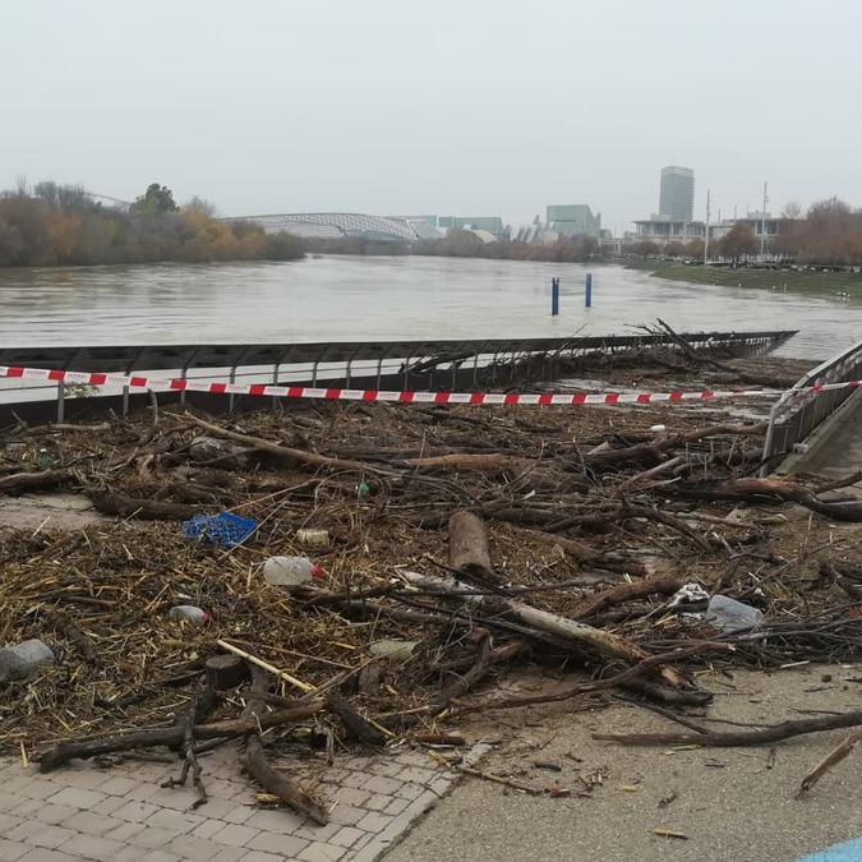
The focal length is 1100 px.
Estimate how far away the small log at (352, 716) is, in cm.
453.1
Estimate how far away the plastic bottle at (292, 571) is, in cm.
612.5
